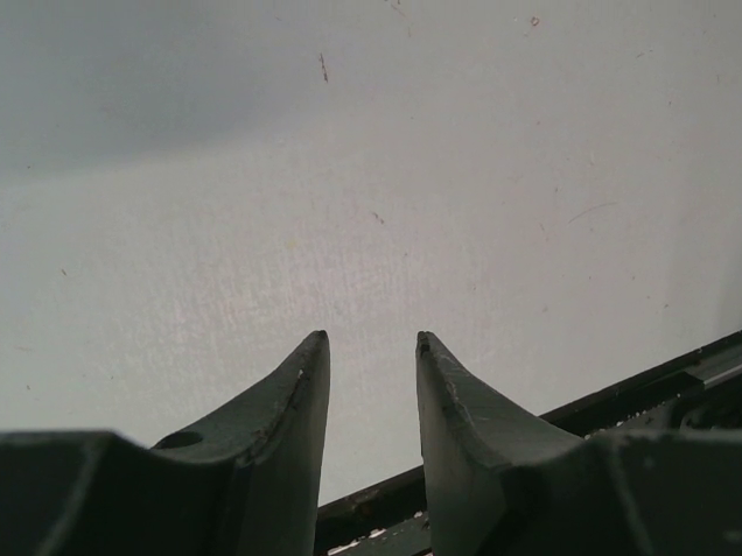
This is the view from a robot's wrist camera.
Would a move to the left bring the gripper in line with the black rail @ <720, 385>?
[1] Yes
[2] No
[2]

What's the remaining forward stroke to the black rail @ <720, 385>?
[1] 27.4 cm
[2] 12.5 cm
[2]

